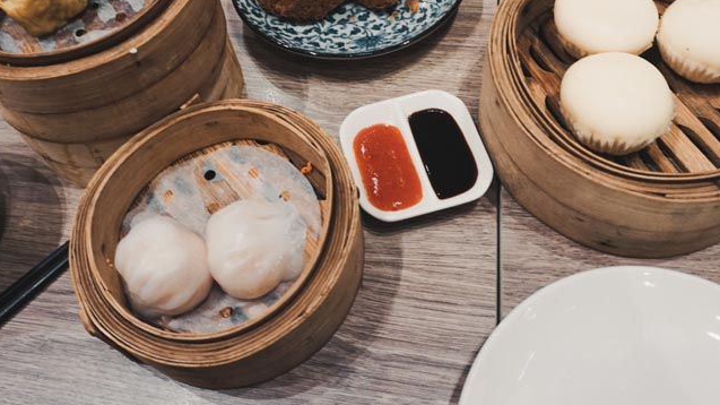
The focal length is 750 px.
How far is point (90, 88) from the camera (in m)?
0.385
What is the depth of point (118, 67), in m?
0.383
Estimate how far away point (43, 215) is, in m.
0.447
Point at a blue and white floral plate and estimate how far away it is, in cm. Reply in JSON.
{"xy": [361, 22], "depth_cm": 51.3}
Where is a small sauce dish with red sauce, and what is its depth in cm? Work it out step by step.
Location: (415, 155)
Opposite edges: (343, 149), (489, 161)
Apparent span = √((489 - 343)² + (161 - 149)²) = 146 px
Real span ≈ 8.7 cm
Depth = focal length × real span / apparent span = 750 × 8.7 / 146 = 44.7 cm
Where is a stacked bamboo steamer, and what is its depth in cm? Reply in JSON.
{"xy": [684, 158], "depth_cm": 40.4}
